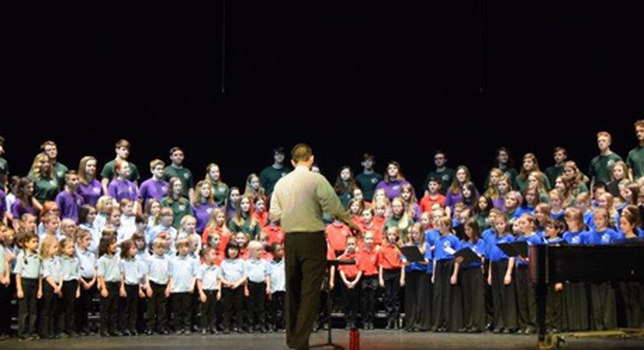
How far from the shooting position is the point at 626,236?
9.01 m

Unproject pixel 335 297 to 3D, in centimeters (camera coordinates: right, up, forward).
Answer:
(17, -158, 1205)

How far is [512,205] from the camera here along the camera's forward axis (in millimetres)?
10966

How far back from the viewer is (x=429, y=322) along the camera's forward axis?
437 inches

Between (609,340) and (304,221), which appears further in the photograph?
(609,340)

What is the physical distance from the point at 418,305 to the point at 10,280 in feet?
15.2

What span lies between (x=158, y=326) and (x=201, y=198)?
82.2 inches

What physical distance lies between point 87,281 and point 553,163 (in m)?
7.90

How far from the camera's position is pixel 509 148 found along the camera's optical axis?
579 inches

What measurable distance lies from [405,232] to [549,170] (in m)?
2.45

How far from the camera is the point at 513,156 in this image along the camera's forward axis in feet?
48.5

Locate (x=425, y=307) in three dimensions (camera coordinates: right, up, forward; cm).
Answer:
(124, -159, 1118)

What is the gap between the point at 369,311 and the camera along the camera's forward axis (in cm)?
1152

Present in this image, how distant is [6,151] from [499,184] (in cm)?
774

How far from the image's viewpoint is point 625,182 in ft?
34.2

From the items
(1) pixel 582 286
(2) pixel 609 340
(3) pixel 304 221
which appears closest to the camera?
(3) pixel 304 221

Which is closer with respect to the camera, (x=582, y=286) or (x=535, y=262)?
(x=535, y=262)

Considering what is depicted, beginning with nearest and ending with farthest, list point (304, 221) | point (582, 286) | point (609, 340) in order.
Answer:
point (304, 221), point (609, 340), point (582, 286)

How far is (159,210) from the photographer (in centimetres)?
1157

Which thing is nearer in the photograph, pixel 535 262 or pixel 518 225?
pixel 535 262

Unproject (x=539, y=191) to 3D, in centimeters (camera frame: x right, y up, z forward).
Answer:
(262, -20, 1118)

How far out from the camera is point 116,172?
480 inches

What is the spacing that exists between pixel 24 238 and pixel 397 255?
4375 mm
